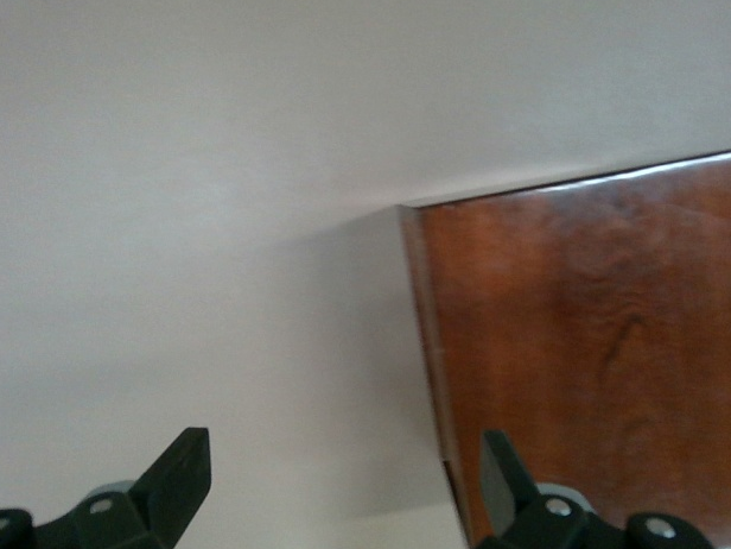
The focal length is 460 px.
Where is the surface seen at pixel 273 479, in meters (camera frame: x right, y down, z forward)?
(-0.124, 0.275, 0.615)

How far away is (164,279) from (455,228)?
39.1 centimetres

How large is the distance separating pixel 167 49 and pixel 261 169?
0.556 ft

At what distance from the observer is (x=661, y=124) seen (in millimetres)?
539

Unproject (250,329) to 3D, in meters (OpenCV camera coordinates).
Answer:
(-0.144, 0.070, 0.582)

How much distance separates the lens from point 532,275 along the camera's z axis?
1.162 feet

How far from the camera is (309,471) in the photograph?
2.010 feet

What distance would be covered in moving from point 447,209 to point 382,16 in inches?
11.99

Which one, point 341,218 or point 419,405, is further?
point 419,405

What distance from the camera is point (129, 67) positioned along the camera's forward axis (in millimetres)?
534

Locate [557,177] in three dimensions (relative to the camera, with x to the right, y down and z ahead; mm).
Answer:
(230, -116, 547)

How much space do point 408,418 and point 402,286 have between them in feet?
0.58

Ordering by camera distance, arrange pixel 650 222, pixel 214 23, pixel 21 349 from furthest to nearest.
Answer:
pixel 21 349
pixel 214 23
pixel 650 222

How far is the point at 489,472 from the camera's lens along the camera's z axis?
13.9 centimetres

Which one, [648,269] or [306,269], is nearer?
[648,269]

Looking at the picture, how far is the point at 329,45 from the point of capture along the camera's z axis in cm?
52.8

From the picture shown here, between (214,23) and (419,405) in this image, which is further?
(419,405)

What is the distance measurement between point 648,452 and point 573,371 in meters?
0.10

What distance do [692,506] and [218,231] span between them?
0.55 m

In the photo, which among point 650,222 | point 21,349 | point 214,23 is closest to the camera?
point 650,222

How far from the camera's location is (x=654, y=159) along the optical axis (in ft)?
1.79

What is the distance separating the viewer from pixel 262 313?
1.898 feet

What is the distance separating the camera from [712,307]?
35.8 centimetres
